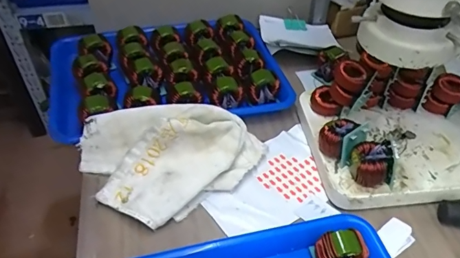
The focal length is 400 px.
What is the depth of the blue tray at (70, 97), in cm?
58.7
